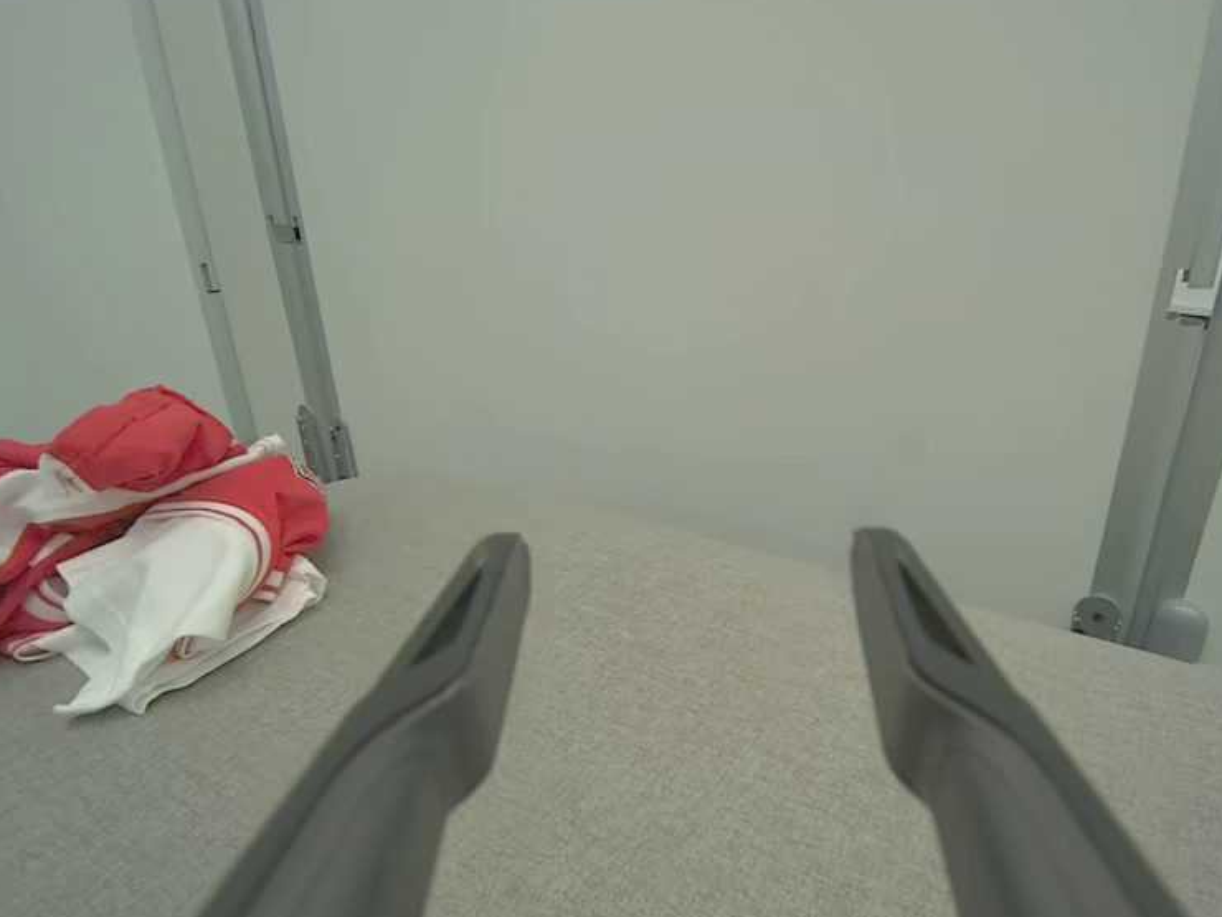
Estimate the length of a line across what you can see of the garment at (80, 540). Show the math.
Actual size ≈ 13.0 cm
Opposite edges: (47, 444), (139, 711)
Size in pixels = √((139 - 47)² + (711 - 444)²) = 282 px
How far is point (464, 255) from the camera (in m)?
0.914
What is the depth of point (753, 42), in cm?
65.6
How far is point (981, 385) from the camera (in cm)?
65.7
